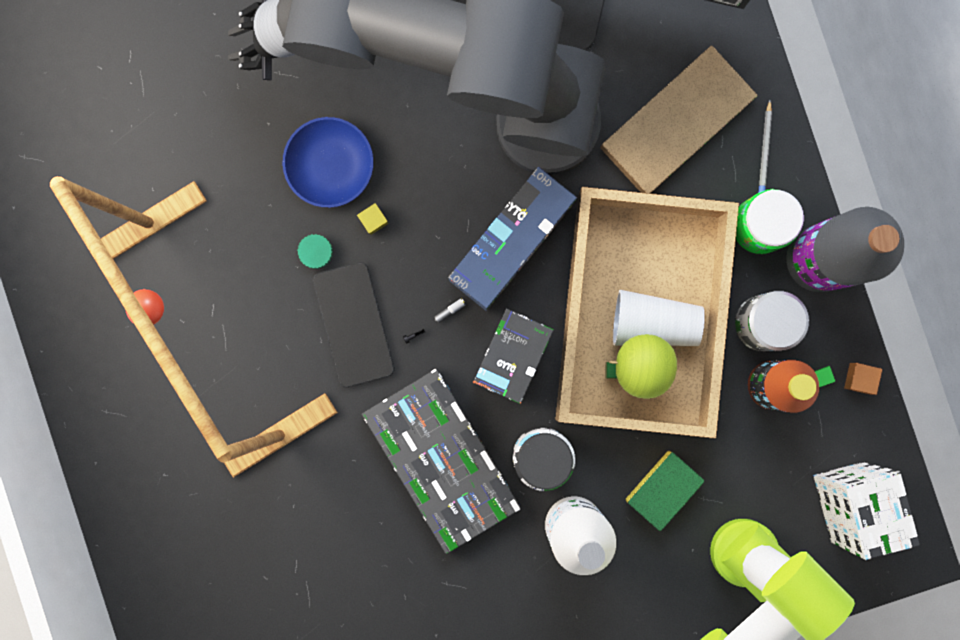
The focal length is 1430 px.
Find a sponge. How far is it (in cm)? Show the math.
Location: (664, 490)
Edge pixels: (642, 515), (686, 465)
Size in the image = sqrt((686 - 642)^2 + (515 - 465)^2) = 67 px
Actual size: about 8.7 cm
Distance = focal length * actual size / size in the image = 1430 * 8.7 / 67 = 185.7 cm
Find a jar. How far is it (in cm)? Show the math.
Location: (768, 221)
Edge pixels: (737, 222), (802, 222)
Size in the image = 802 - 737 = 65 px
Actual size: about 8.0 cm
Distance = focal length * actual size / size in the image = 1430 * 8.0 / 65 = 176.0 cm
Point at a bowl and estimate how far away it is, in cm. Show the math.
Location: (327, 162)
Edge pixels: (283, 162), (372, 162)
Size in the image = 372 - 283 = 89 px
Actual size: about 11.7 cm
Distance = focal length * actual size / size in the image = 1430 * 11.7 / 89 = 188.0 cm
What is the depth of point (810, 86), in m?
2.605
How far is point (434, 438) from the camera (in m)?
1.861
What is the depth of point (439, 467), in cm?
186.0
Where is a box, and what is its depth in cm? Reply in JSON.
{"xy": [866, 510], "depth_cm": 172.0}
